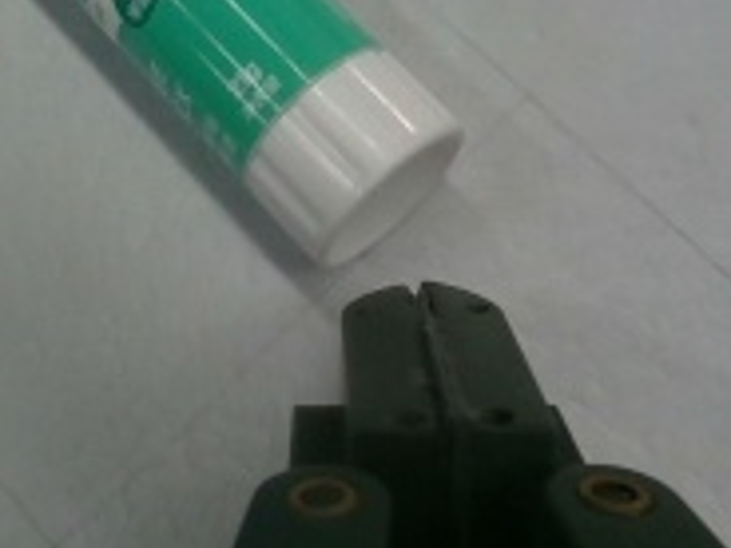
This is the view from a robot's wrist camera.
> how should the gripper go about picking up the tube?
open the jaws first, then grip it gently across its round body so it doesn't roll away.
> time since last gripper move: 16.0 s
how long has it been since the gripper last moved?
16.0 s
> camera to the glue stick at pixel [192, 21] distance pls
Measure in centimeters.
~10.5cm.
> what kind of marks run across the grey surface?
thin, faint dark lines
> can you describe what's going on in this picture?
a dark gripper with its jaws closed is pointing at a green and white tube that looks like a glue stick. the tube is lying on its side on a pale grey surface with faint lines across it.
